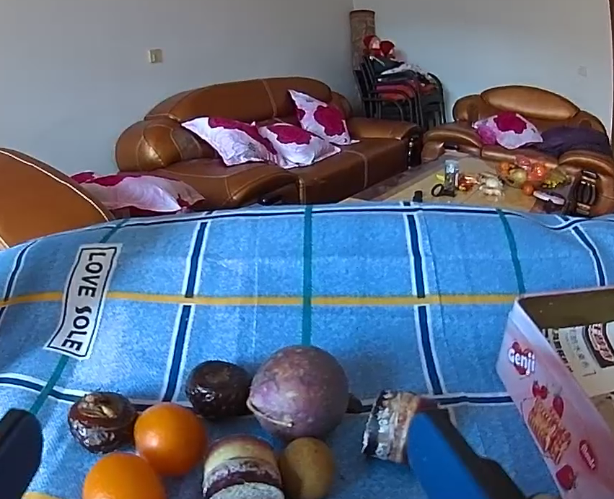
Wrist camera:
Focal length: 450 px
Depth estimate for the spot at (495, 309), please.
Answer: Roughly 28.5 cm.
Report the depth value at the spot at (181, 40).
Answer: Roughly 255.0 cm.
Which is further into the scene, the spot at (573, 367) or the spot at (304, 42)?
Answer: The spot at (304, 42).
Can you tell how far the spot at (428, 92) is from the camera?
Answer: Roughly 374.2 cm.
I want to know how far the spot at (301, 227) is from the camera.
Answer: Roughly 32.5 cm.
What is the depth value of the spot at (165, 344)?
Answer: Roughly 26.3 cm.
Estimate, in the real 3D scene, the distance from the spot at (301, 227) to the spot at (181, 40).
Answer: Roughly 270.7 cm.
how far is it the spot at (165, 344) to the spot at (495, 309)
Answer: Roughly 22.2 cm.
